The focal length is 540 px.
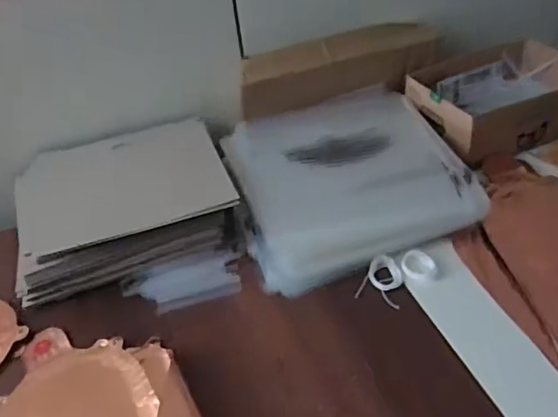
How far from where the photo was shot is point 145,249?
530mm

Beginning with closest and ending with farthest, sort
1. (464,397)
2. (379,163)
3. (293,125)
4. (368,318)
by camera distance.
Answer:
(464,397)
(368,318)
(379,163)
(293,125)

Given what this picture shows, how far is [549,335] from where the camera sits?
1.475 ft

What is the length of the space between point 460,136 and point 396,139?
0.222ft

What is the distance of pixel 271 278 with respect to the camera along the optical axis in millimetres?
513

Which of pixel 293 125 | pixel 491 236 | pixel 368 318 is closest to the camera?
pixel 368 318

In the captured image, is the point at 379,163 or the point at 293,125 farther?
the point at 293,125

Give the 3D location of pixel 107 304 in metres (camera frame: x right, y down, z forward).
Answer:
(-0.160, 0.090, 0.508)

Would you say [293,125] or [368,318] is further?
[293,125]

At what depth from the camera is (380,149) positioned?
0.590 metres

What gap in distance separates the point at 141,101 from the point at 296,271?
296mm

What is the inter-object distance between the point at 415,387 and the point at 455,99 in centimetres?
38.0

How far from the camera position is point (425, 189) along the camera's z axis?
21.52 inches

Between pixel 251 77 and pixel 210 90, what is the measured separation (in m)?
0.082

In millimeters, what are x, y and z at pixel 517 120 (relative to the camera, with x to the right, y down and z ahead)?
(267, -98, 609)

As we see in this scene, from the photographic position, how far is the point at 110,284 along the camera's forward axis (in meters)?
0.523

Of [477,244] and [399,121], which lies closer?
[477,244]

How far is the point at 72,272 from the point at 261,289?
179 mm

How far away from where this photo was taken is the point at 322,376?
0.435 meters

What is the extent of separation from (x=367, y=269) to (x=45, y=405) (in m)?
0.298

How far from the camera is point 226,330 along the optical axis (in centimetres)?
48.0

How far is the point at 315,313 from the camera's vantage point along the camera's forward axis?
485 millimetres

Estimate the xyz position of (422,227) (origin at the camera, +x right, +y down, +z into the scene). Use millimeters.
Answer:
(138, 18, 524)
